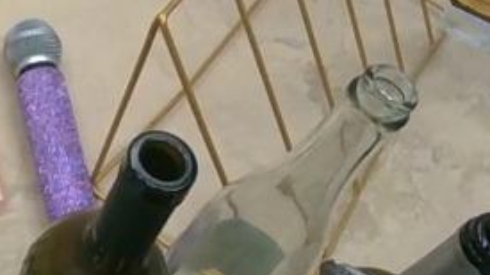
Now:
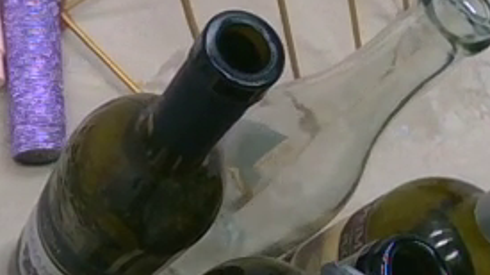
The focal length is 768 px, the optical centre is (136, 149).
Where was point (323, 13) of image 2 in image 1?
[262, 133]
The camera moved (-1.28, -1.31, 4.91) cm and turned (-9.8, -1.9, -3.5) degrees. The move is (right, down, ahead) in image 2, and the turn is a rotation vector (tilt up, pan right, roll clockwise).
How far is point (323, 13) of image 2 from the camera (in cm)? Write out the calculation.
In image 1: (262, 133)
Lens distortion: small
With the camera's turn undone = (262, 133) rotated by (9.8, 1.9, 3.5) degrees = (296, 8)
Parallax in x = 296 - 323 = -27 px
Pixels from centre = 296 - 136 = 160 px
Depth = (focal length * move right - pixels from centre * move ahead) / parallax = (768 * (-1.28) - 160 * 4.91) / (-27) = (-983.04 - 785.6) / (-27) = -1768.64 / (-27) = 65.5 cm
